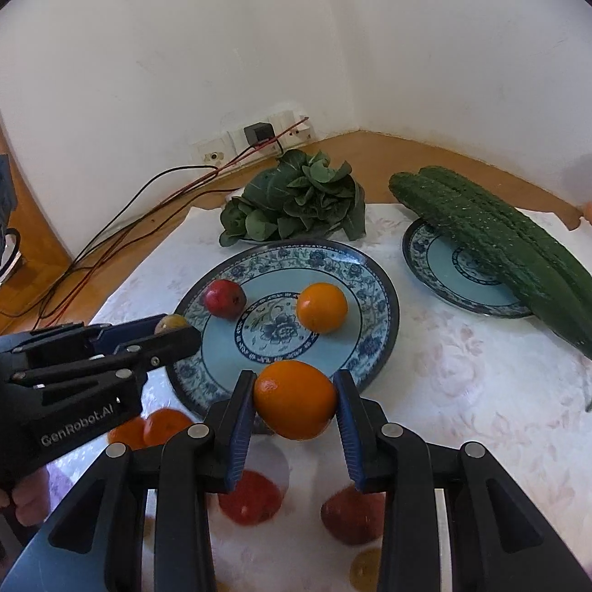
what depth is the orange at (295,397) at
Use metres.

0.099 m

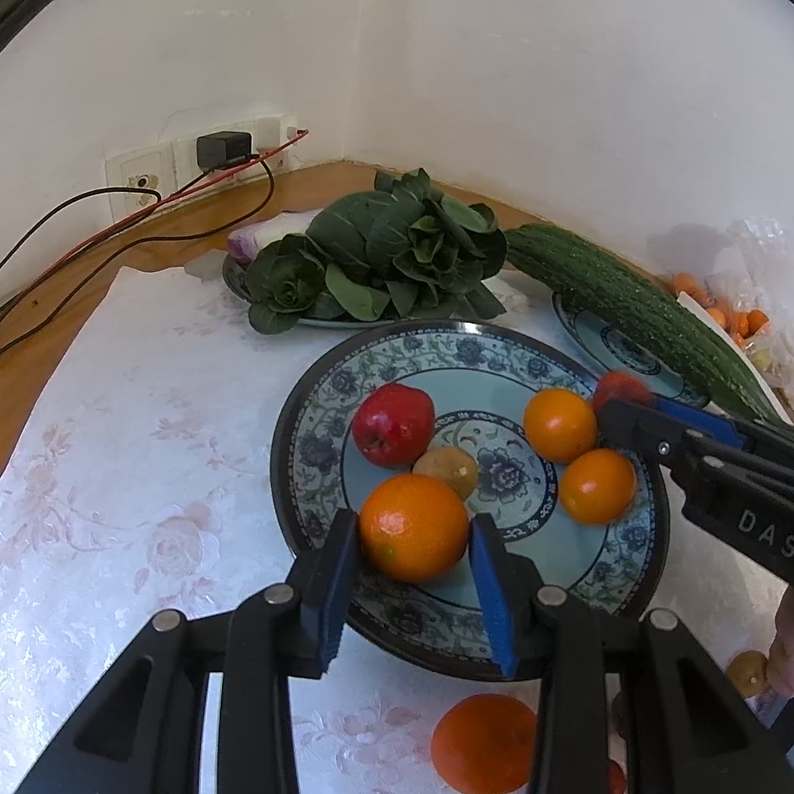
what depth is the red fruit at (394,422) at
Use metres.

0.136 m

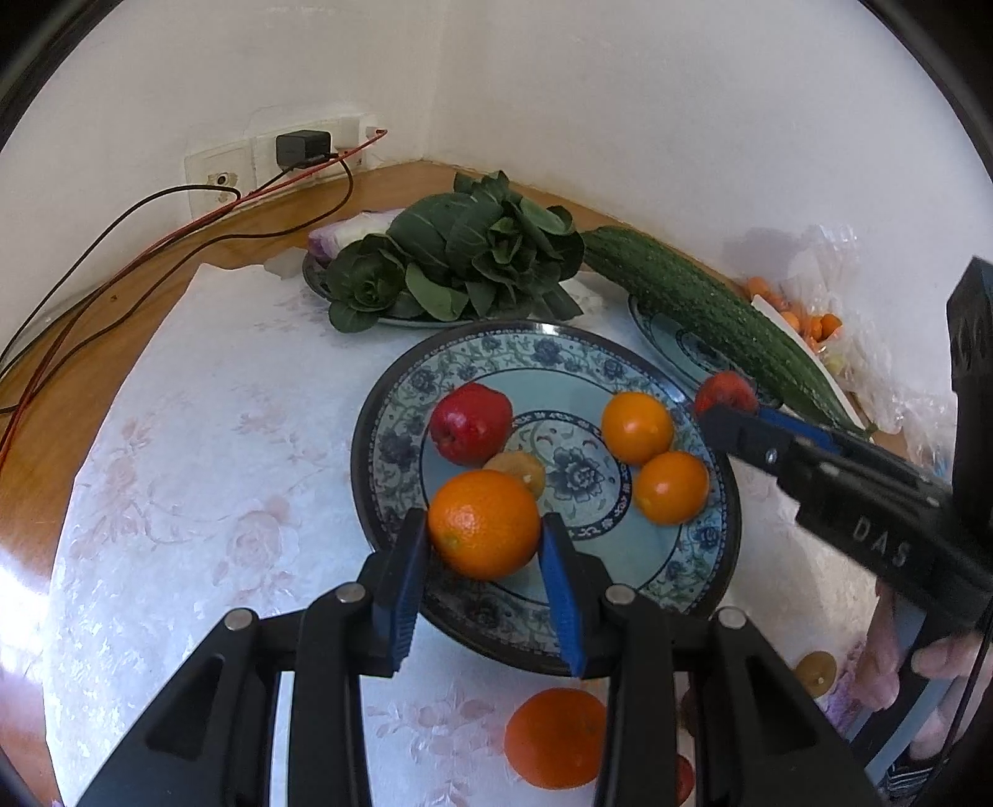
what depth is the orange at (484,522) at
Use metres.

0.105 m

